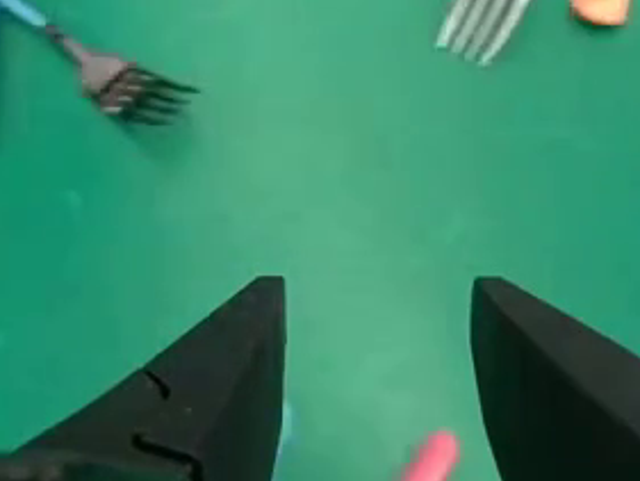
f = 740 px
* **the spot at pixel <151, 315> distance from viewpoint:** 24.3 cm.
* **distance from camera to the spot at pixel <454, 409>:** 23.5 cm.
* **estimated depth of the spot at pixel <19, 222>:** 25.3 cm.
